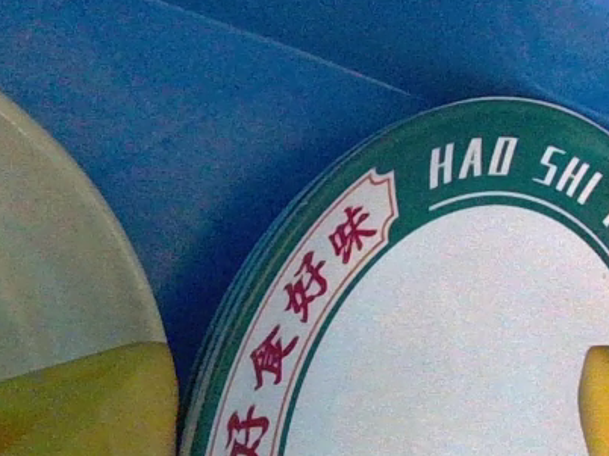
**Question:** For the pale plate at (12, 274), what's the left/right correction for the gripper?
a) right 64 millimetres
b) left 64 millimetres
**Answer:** b

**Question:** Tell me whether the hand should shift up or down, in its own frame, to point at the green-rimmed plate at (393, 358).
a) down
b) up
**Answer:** a

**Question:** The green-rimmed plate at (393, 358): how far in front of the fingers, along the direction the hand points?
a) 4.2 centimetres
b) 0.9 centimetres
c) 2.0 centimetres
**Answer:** a

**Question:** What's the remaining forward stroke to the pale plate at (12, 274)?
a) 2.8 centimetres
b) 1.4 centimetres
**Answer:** b

